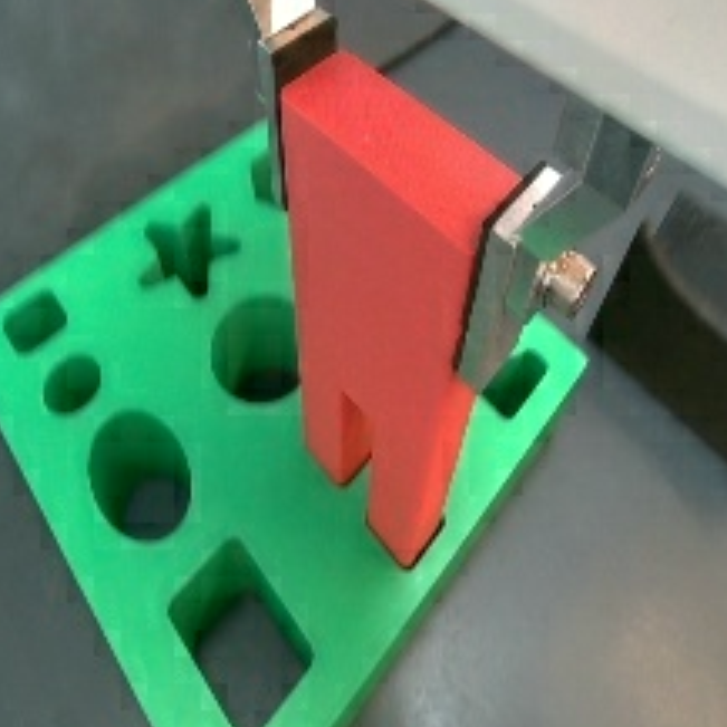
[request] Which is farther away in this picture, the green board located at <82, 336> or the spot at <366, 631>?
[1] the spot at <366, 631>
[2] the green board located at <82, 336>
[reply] 2
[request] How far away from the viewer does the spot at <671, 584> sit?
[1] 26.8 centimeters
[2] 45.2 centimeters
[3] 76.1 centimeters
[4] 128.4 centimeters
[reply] 1
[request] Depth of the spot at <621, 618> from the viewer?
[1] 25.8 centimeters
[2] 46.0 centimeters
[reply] 1
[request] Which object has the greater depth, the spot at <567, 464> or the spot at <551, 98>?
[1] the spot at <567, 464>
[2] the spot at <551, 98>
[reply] 2
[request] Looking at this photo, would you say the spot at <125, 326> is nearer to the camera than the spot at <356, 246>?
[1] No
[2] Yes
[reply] 1
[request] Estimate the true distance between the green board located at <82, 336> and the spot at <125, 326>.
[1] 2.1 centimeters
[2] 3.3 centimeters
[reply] 1
